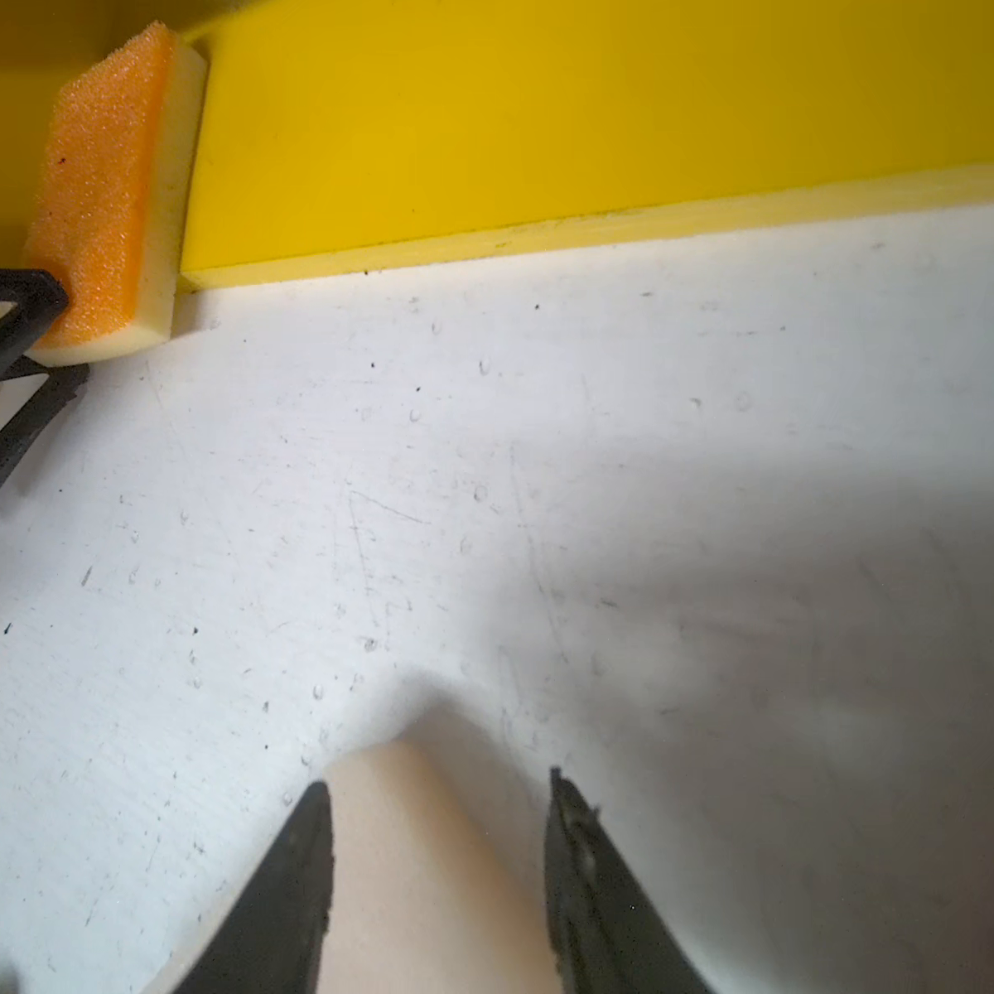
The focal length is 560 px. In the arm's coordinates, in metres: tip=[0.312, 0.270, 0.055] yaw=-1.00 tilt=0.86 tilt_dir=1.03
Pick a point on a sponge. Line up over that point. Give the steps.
Sponge: at (123, 126)
Spot straight below the gripper: (518, 765)
Error right in the image ≈ -0.133 m
Error up in the image ≈ 0.205 m
Image right, in the arm's axes = (cos(yaw), sin(yaw)) = (cos(-1.00), sin(-1.00)) = (0.540, -0.841)
Image up, in the arm's axes = (-sin(yaw), cos(yaw)) = (0.841, 0.540)
Move = error right · image right + error up · image up = -0.133 · (0.540, -0.841) + 0.205 · (0.841, 0.540) = (0.101, 0.223) m
New position = tip + move = (0.312, 0.270) + (0.101, 0.223) = (0.413, 0.493) m
Distance to move = √(0.101² + 0.223²) = 0.245 m
Already lined up (within 0.02 m)? 0.245 ≥ 0.02, so no
